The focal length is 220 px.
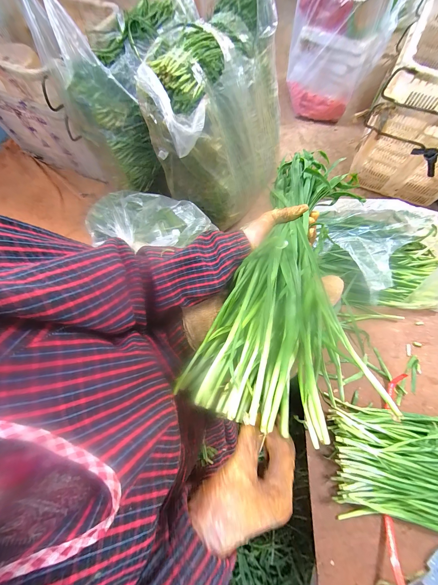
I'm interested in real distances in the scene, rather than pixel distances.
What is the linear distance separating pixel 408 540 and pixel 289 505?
1.229ft

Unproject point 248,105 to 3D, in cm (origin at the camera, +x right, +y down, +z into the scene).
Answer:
(10.0, -63.4, 73.4)

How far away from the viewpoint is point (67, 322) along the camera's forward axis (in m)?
0.168

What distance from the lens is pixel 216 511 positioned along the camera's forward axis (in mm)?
198

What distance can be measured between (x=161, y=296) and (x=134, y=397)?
139mm

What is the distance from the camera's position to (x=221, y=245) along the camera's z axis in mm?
336

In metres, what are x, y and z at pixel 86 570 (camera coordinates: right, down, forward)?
(-0.090, 0.188, 0.147)

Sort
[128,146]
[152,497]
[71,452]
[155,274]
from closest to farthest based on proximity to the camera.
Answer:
[71,452], [152,497], [155,274], [128,146]

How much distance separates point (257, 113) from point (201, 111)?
319 mm

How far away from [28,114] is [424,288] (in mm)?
1438

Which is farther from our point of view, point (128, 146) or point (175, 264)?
point (128, 146)

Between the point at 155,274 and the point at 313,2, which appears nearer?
the point at 155,274

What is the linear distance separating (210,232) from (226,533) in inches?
13.83

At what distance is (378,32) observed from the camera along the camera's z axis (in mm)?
1048

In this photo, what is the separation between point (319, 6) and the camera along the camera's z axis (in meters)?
1.053

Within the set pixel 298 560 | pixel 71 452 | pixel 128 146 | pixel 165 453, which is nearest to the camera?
pixel 71 452

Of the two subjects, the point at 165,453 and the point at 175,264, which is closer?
the point at 165,453

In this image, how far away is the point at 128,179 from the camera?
0.868 meters

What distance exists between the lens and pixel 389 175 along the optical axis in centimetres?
98.2

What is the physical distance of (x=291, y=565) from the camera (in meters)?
0.524

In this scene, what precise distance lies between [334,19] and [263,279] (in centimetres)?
158.8

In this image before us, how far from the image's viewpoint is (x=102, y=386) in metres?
0.188

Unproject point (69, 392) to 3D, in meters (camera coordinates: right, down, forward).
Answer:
(-0.113, 0.076, 0.164)
